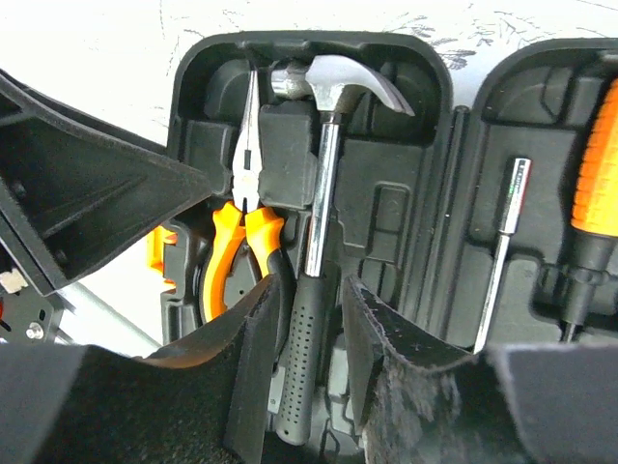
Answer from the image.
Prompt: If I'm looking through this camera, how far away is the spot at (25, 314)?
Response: 31.0 centimetres

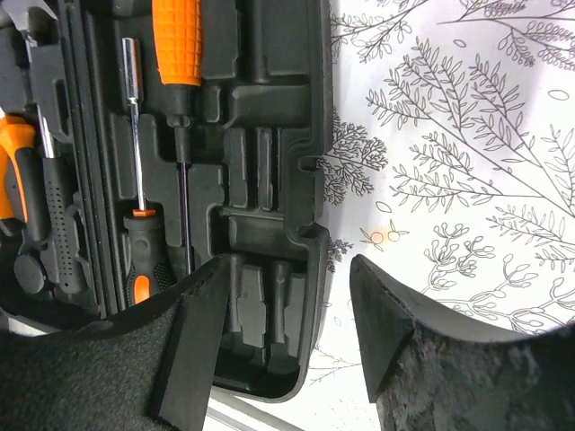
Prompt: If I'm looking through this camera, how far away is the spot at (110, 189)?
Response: 22.2 centimetres

